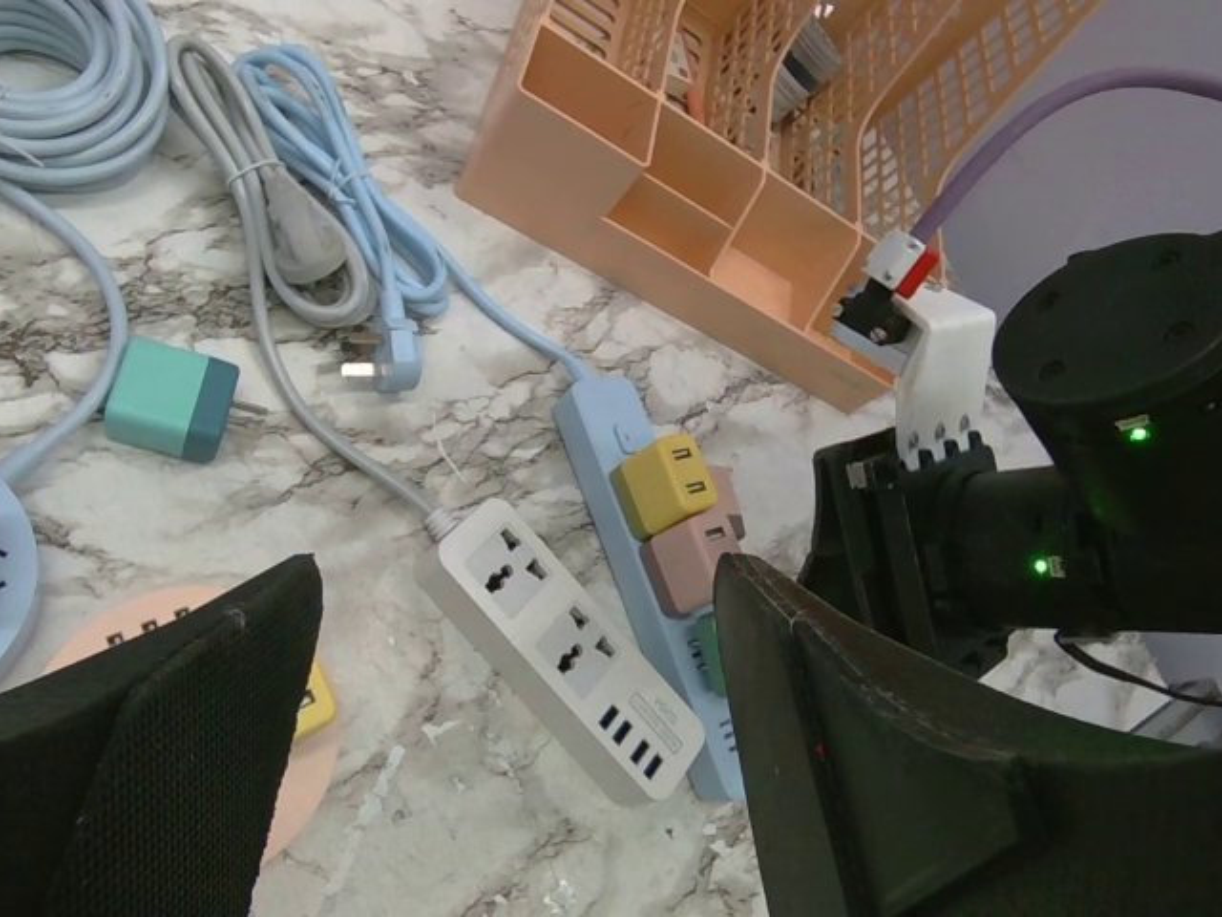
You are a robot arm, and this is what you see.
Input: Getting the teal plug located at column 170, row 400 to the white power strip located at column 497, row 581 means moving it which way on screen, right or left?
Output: right
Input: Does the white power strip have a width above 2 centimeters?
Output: yep
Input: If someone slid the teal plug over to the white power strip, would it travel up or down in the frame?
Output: down
